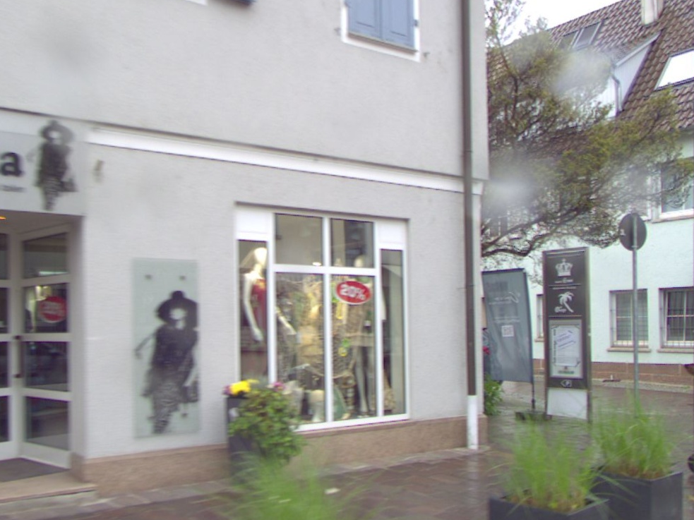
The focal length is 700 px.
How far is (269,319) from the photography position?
692cm

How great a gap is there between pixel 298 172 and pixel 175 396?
2481mm

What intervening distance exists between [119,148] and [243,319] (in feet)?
6.95

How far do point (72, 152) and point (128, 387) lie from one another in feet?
6.38

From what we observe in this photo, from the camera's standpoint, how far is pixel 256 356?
6936 mm

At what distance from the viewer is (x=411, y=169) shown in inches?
319

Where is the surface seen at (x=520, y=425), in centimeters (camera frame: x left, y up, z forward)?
(-240, -226, 1028)

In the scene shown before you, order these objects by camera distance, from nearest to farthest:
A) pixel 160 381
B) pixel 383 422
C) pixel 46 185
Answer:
pixel 46 185 < pixel 160 381 < pixel 383 422

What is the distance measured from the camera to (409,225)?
321 inches

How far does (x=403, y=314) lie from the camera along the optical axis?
322 inches

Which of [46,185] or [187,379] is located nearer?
[46,185]

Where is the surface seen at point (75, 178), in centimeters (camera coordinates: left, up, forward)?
(220, 65, 549)

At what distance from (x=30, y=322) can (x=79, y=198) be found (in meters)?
1.63

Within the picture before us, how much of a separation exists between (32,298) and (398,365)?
162 inches

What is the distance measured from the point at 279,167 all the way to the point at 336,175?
2.21ft

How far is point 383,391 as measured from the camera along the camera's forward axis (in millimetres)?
7584

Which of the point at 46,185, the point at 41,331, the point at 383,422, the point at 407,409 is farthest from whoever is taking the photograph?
the point at 407,409

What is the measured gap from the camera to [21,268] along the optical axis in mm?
6449

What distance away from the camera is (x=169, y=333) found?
234 inches

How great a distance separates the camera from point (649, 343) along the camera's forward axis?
19.6 meters

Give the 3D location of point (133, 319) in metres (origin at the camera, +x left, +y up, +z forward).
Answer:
(1.82, -0.49, 5.78)

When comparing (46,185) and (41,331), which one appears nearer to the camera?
(46,185)

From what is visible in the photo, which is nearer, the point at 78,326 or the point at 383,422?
the point at 78,326
